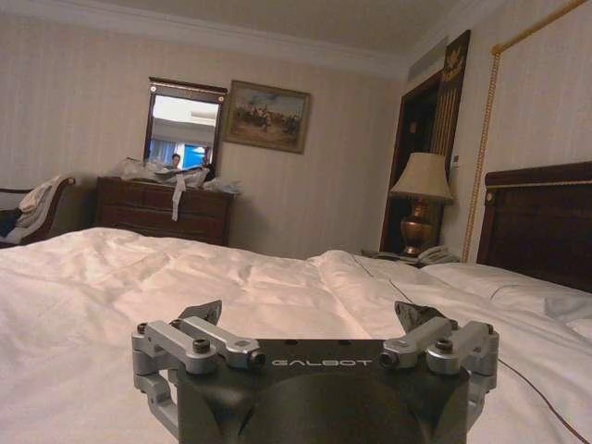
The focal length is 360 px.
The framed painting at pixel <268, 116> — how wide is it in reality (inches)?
31.9 inches
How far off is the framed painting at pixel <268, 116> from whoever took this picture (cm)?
371.5 centimetres
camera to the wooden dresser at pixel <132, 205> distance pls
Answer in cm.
316.6 centimetres
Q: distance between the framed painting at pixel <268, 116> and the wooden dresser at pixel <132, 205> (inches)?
62.8 inches
